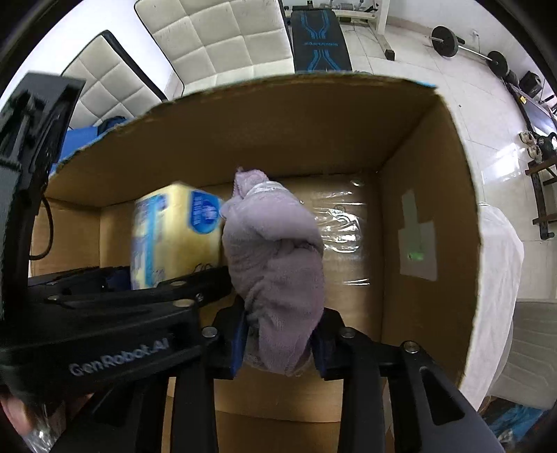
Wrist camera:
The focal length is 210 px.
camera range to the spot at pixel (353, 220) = 149 mm
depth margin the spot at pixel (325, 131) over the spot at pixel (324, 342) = 29 mm
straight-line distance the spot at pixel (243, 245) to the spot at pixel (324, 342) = 49 mm
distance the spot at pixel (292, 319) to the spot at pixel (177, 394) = 51 mm
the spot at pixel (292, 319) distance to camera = 78 mm
